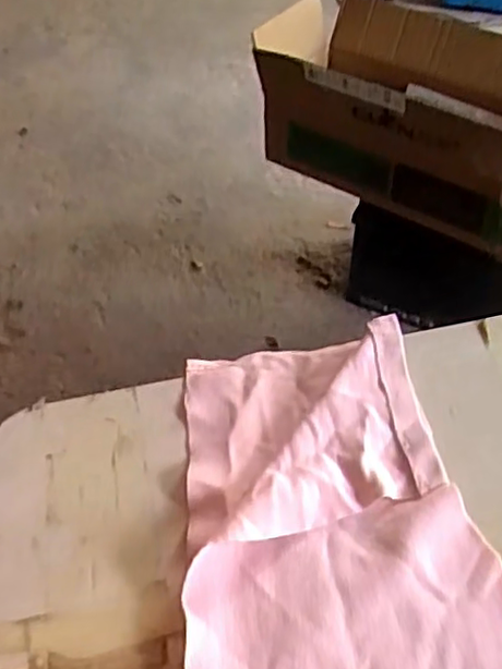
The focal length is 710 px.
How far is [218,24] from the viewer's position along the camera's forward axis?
1433 millimetres

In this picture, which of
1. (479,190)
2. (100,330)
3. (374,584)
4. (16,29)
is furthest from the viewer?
(16,29)

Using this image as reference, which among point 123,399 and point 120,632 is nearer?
point 120,632

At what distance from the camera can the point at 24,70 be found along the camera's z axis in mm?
1430

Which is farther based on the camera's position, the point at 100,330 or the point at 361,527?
the point at 100,330

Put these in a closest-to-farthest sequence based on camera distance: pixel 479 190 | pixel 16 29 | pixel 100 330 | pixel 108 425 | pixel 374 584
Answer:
pixel 374 584, pixel 108 425, pixel 479 190, pixel 100 330, pixel 16 29

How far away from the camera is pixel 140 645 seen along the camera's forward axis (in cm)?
31.2

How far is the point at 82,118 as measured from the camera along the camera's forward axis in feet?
4.357

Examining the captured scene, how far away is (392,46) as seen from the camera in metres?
0.881

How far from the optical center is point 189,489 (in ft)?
1.159

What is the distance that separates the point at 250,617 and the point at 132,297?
760 mm

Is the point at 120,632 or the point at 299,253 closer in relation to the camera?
the point at 120,632

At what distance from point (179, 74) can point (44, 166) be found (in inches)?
12.04

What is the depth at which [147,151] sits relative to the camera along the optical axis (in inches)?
48.49

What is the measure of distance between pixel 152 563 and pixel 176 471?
4.7cm

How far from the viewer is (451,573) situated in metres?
0.319

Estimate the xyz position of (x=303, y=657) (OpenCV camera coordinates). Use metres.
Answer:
(0.022, 0.132, 0.300)

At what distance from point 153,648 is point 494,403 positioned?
210 mm

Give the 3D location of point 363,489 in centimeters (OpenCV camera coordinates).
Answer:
(5.5, 7.5, 34.6)

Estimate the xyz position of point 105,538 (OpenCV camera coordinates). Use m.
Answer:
(-0.068, 0.095, 0.345)

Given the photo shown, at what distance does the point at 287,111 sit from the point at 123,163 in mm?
469

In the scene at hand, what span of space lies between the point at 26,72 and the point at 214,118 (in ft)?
1.477

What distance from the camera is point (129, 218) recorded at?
1.152 m
